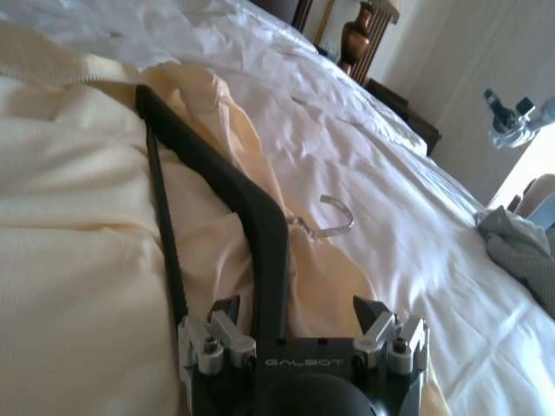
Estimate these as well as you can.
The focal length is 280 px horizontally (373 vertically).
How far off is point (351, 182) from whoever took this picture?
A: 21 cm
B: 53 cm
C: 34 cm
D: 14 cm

B: 53 cm

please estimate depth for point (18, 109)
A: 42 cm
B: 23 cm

B: 23 cm

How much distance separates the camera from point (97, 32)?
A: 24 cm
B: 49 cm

B: 49 cm

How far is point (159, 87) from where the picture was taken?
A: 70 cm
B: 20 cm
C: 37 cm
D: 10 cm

C: 37 cm

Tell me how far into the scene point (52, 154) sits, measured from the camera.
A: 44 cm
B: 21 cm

B: 21 cm

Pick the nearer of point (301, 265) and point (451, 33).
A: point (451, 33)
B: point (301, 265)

B: point (301, 265)

